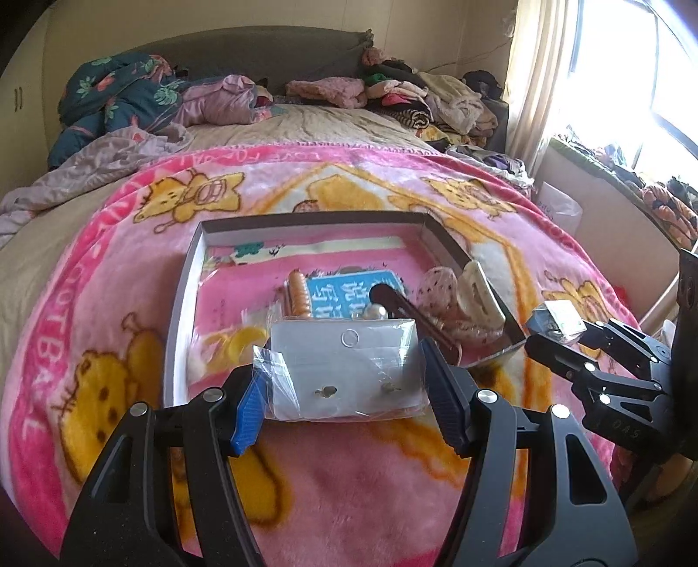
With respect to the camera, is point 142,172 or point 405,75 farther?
point 405,75

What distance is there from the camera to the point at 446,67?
1.682m

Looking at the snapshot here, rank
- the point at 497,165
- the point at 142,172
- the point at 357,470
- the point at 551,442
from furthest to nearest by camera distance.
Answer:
the point at 497,165 → the point at 142,172 → the point at 357,470 → the point at 551,442

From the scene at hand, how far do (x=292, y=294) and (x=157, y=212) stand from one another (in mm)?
304

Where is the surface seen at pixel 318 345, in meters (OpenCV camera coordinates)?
(-0.012, 0.026, 0.102)

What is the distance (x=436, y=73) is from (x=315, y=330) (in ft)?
8.298

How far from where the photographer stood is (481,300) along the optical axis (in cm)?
24.0

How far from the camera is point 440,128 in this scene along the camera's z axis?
1.475m

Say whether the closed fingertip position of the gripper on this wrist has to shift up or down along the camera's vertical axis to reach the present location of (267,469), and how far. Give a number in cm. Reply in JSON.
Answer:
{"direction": "down", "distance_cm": 9.6}

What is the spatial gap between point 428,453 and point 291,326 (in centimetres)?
15.4

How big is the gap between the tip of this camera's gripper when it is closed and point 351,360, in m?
0.027

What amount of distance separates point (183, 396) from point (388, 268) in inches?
9.90

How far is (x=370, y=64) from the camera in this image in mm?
1457

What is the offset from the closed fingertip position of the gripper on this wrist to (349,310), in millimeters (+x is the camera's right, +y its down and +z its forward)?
(1, -4, 123)

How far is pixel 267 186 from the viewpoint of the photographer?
0.436 m

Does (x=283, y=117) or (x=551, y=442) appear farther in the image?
(x=283, y=117)

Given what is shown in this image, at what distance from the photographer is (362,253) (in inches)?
12.92

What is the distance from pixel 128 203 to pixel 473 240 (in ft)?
1.978

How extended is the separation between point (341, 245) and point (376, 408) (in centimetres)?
25.2

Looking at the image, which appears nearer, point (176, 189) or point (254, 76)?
point (176, 189)

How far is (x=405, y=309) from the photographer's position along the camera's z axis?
23.3 cm

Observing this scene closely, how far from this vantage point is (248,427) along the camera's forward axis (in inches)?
2.77

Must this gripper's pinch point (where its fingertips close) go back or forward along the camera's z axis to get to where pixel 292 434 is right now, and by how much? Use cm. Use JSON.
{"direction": "forward", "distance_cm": 3.6}

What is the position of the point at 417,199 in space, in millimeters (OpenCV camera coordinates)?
(129, -148, 481)

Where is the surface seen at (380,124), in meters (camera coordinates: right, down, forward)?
(0.147, -0.705, 1.083)

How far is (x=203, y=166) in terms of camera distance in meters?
0.472

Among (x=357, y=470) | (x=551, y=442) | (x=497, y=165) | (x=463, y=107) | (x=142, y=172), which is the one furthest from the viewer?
(x=463, y=107)
